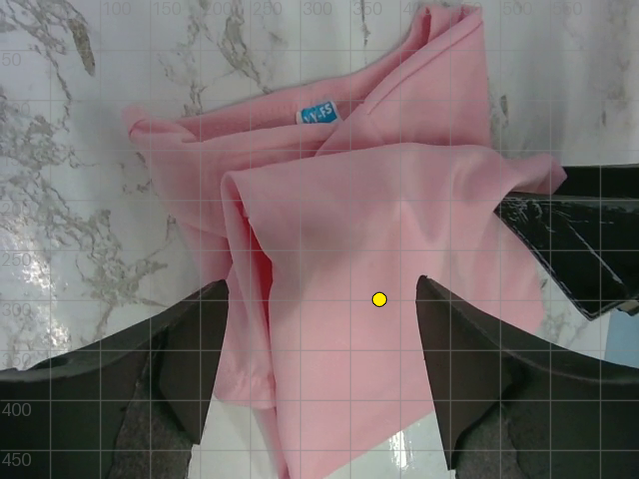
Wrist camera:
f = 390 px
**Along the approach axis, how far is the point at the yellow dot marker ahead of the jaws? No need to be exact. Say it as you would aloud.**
Two centimetres

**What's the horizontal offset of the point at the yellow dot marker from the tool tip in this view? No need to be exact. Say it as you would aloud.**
Right by three centimetres

